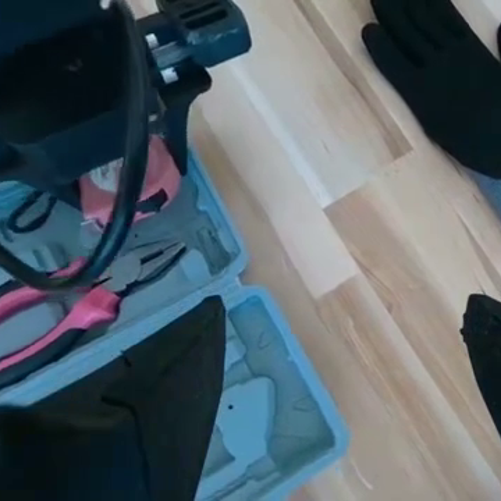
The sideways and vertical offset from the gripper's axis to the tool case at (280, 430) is 1.2 inches to the left and 6.0 inches down.
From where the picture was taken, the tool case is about 11.3 inches away.
